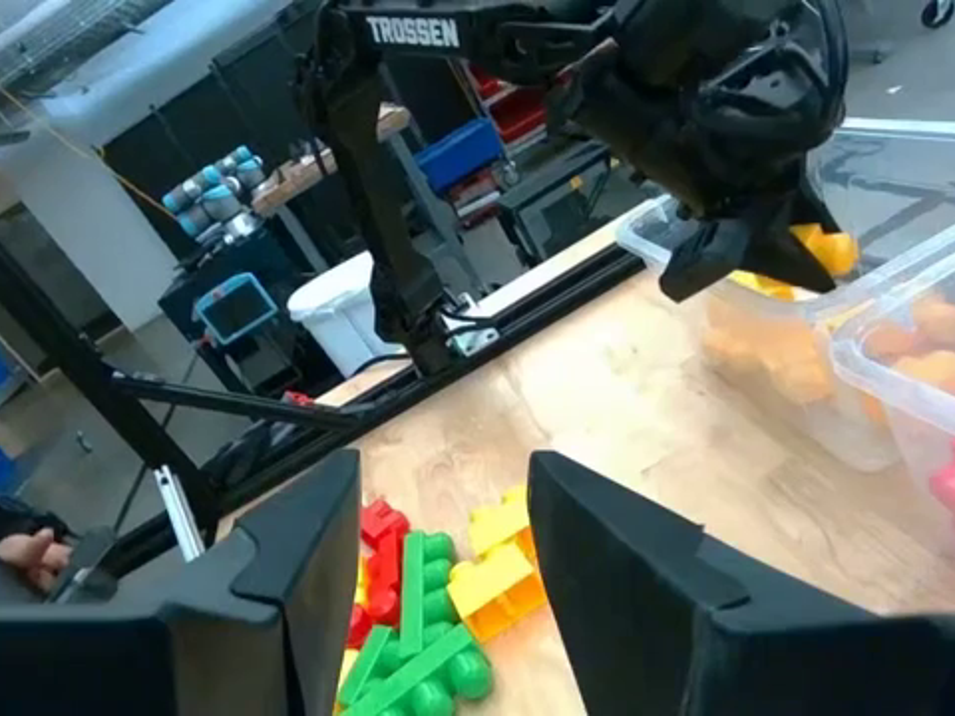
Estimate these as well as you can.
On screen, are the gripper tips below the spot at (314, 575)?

No.

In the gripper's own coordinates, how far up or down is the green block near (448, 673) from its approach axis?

Shift 29.9 centimetres down.

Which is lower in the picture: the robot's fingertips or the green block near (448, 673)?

In the picture, the green block near (448, 673) appears lower than the robot's fingertips.

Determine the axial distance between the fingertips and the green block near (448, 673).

The green block near (448, 673): 24.0 centimetres.

